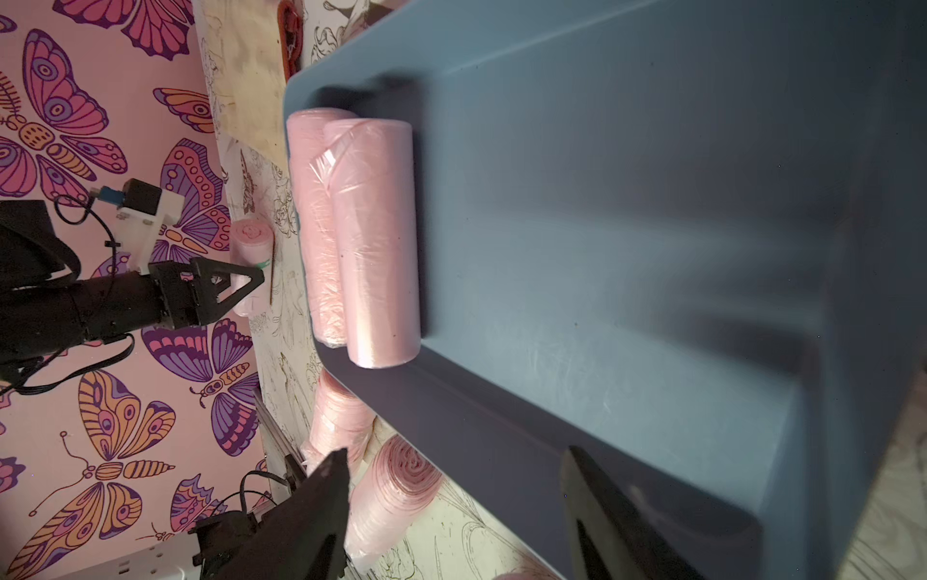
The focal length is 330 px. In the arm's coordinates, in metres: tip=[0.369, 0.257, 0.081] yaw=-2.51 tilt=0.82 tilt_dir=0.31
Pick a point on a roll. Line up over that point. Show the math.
Roll: at (307, 122)
Spot straight below the gripper: (572, 380)
Gap right in the image ≈ -0.148 m
Gap up in the image ≈ 0.113 m
Image right, in the arm's axes = (cos(yaw), sin(yaw)) = (cos(-2.51), sin(-2.51)) = (-0.807, -0.590)
Image up, in the arm's axes = (-sin(yaw), cos(yaw)) = (0.590, -0.807)
Move = gap right · image right + gap up · image up = -0.148 · (-0.807, -0.590) + 0.113 · (0.590, -0.807) = (0.186, -0.004) m
Target = tip + move = (0.369, 0.257) + (0.186, -0.004) = (0.555, 0.253) m
Distance to move = √(0.186² + (-0.004)²) = 0.186 m
Lined up to begin with (within 0.02 m)? 0.186 ≥ 0.02, so no
